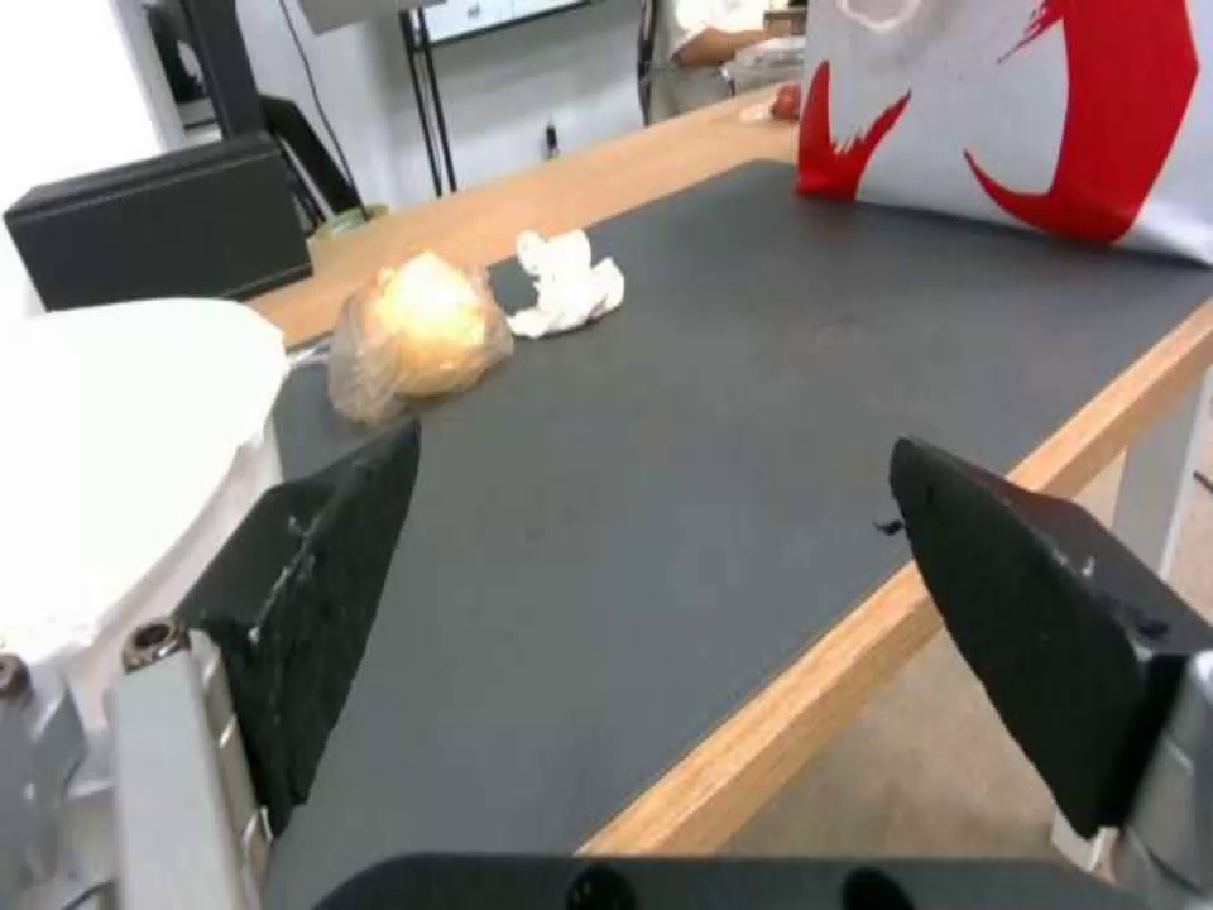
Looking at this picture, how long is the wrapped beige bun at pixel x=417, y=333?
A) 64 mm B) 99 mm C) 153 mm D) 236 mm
B
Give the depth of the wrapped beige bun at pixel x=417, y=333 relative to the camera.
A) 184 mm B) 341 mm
B
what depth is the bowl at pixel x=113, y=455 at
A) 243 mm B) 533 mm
A
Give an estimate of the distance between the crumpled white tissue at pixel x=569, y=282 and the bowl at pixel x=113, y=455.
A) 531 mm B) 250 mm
B
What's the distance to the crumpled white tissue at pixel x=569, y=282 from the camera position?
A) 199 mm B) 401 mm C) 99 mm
B
